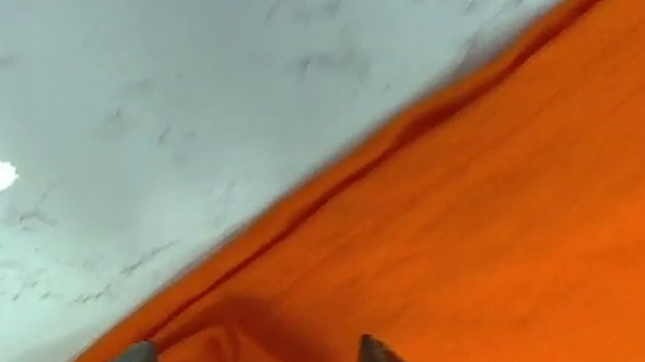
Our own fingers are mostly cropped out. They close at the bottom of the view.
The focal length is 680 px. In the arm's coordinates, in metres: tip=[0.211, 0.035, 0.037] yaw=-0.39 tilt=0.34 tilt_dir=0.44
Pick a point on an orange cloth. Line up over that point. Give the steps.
Orange cloth: pixel (568, 235)
Going straight down, the gripper lands at: (229, 284)
Error right in the picture ≈ 0.096 m
Error up in the picture ≈ 0.001 m
Picture right, in the arm's axes = (cos(yaw), sin(yaw)) = (cos(-0.39), sin(-0.39)) = (0.925, -0.380)
Picture up, in the arm's axes = (-sin(yaw), cos(yaw)) = (0.380, 0.925)
Move = error right * picture right + error up * picture up = 0.096 * (0.925, -0.380) + 0.001 * (0.380, 0.925) = (0.089, -0.036) m
Target = tip + move = (0.211, 0.035) + (0.089, -0.036) = (0.300, -0.001) m
Distance to move = sqrt(0.089^2 + (-0.036)^2) = 0.096 m
Lined up before the move (within 0.02 m)? 0.096 >= 0.02, so no
